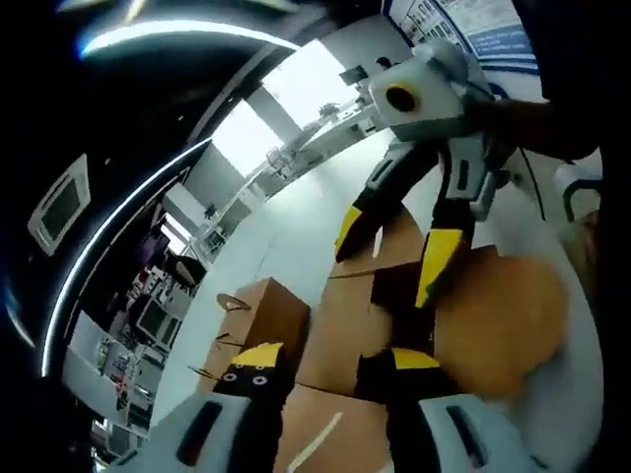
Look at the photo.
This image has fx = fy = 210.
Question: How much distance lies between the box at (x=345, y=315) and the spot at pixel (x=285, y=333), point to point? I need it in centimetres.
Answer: 13.8 cm or so.

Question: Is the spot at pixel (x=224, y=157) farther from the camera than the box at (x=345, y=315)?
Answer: Yes.

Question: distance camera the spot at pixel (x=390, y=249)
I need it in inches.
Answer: Somewhere near 6.2 in.

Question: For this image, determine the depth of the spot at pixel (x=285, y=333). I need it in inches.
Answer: Around 9.9 in.

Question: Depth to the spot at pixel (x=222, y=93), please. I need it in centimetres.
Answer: Close to 252.4 cm.

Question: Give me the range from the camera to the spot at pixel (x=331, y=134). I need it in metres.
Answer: Estimated at 2.140 m.

